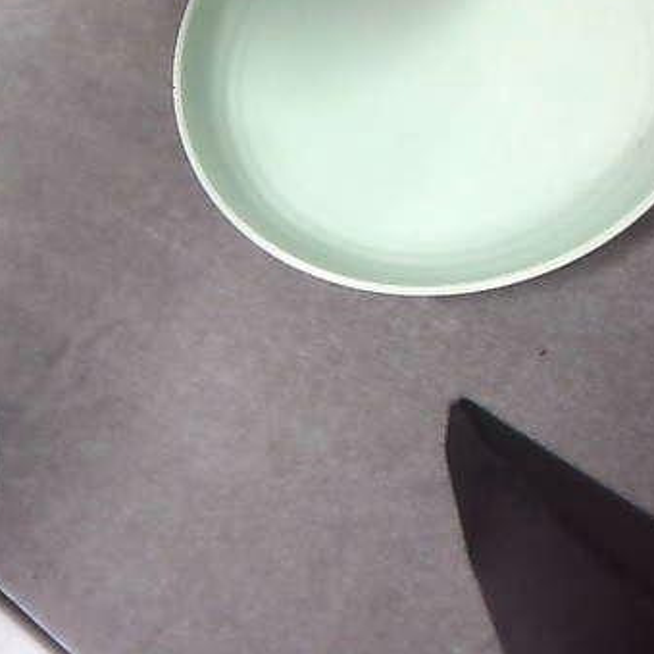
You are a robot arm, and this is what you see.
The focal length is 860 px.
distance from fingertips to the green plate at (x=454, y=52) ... 26 centimeters
